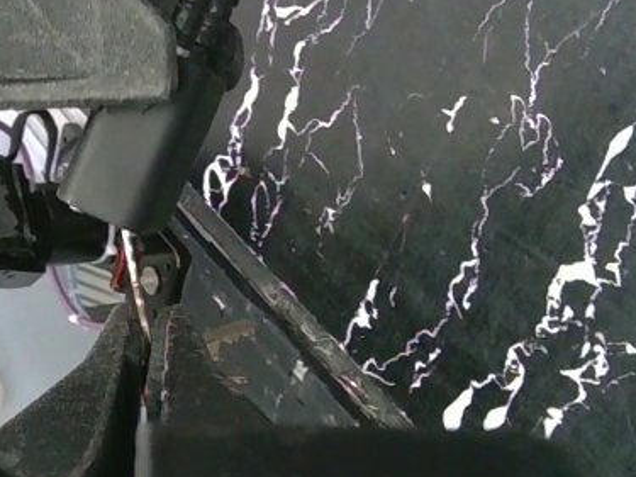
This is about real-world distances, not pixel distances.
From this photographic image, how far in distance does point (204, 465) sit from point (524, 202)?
282 mm

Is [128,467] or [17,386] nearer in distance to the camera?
[128,467]

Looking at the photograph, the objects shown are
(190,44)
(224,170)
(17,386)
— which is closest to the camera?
(190,44)

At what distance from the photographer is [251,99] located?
41.2 cm

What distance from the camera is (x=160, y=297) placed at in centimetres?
49.8

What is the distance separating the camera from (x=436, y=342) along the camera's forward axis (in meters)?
0.337

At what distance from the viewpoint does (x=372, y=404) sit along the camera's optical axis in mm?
370

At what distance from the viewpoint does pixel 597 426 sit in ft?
0.944

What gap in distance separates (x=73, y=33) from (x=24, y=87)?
0.012 m

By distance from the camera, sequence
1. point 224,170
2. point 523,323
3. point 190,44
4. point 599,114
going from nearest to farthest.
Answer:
point 190,44
point 599,114
point 523,323
point 224,170

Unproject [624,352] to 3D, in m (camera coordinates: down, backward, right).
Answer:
(0.040, -0.278, 0.105)

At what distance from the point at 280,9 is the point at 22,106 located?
292 mm

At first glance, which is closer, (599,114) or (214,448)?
(214,448)

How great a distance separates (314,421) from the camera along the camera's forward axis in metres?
0.407

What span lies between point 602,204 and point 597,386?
0.066 meters

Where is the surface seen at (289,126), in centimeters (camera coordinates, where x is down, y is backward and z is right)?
(-5.9, -39.4, -1.7)

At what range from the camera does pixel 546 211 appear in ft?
0.964

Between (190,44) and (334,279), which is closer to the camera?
(190,44)

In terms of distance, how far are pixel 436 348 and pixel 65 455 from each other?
0.279 m

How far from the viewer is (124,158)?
4.70 inches

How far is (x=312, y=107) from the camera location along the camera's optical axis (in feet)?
1.245

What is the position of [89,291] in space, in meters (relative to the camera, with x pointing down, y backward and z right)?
(0.044, -0.591, -0.191)

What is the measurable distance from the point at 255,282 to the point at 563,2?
22.4 cm
